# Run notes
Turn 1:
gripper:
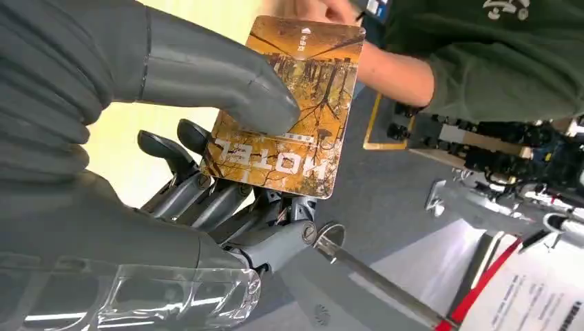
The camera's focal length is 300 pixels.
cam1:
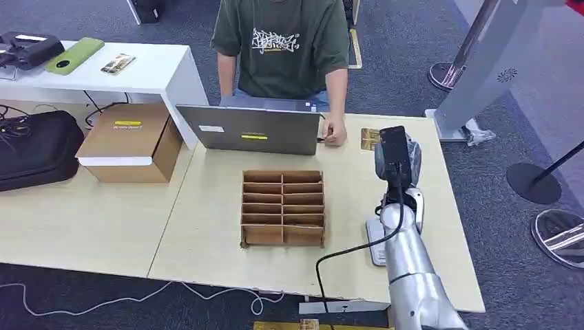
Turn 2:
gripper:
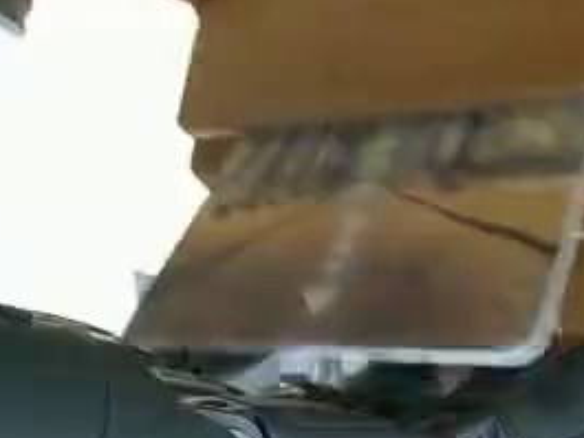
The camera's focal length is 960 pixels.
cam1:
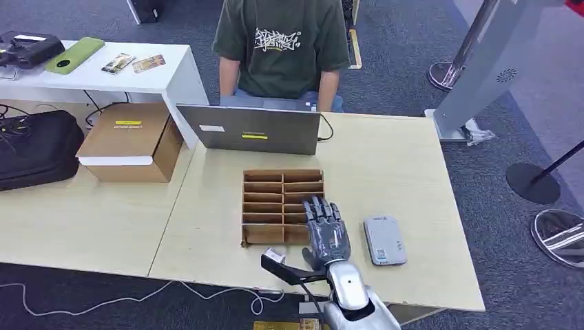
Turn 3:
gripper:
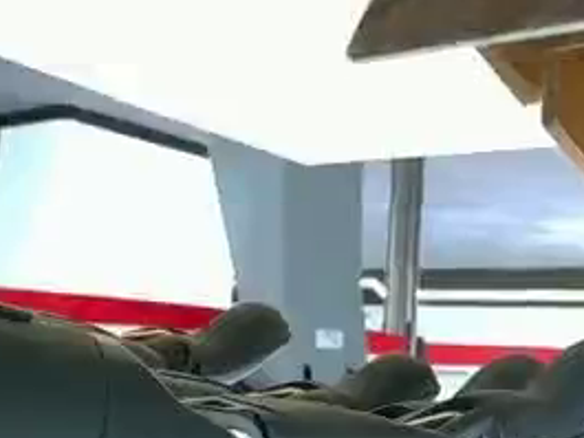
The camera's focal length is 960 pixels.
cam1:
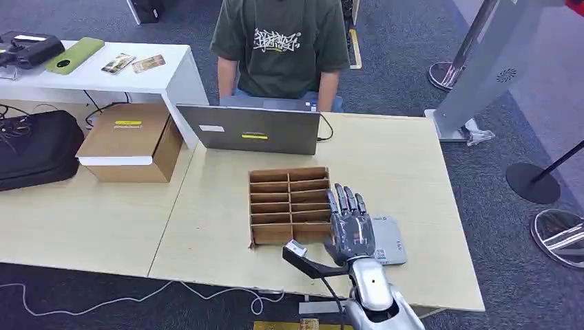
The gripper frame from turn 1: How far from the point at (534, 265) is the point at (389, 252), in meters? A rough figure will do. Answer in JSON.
{"value_m": 4.2}
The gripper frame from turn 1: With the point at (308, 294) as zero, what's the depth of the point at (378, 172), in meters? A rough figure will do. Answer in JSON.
{"value_m": 0.9}
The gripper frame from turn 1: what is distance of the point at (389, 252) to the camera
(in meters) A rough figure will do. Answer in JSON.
{"value_m": 3.0}
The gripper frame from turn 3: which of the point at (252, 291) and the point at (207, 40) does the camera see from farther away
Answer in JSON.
{"value": "point at (252, 291)"}
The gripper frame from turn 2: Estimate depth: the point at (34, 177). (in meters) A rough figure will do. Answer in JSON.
{"value_m": 0.5}
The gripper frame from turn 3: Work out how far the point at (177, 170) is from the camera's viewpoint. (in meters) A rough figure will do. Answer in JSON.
{"value_m": 3.8}
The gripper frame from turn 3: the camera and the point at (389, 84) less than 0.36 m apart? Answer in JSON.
{"value": false}
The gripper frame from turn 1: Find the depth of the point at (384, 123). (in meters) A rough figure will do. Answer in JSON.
{"value_m": 2.1}
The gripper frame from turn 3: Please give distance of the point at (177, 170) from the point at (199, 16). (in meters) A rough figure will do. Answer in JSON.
{"value_m": 3.4}
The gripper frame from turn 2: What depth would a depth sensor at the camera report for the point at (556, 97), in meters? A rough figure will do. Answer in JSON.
{"value_m": 0.1}
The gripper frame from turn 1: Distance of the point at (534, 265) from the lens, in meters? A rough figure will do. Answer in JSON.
{"value_m": 5.3}
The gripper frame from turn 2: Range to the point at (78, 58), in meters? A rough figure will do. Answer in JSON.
{"value_m": 0.3}
